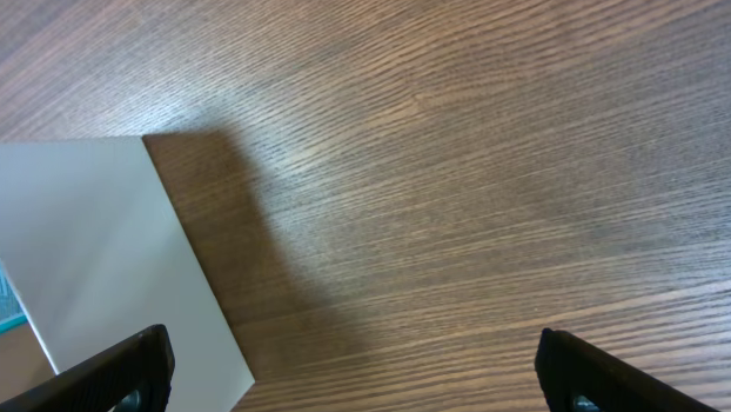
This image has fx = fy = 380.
Would you say the spot at pixel (123, 161) or the spot at pixel (684, 134) is farther from the camera?
spot at pixel (123, 161)
Depth reading at the spot at pixel (160, 197)? Report lengths in metres. Just the number.
0.245
What is the true 3D distance from the spot at pixel (578, 285) to the spot at pixel (684, 134)? Report lengths in metres. Just the number.
0.083
The spot at pixel (370, 312) — depth? Report lengths in metres. Just the number.
0.230
camera to the spot at pixel (643, 111) distance pls
Report lengths in metres. Just the number.
0.171
So how far away from us is the spot at pixel (401, 85) in this picture? Report lengths in metres. Just the number.
0.197
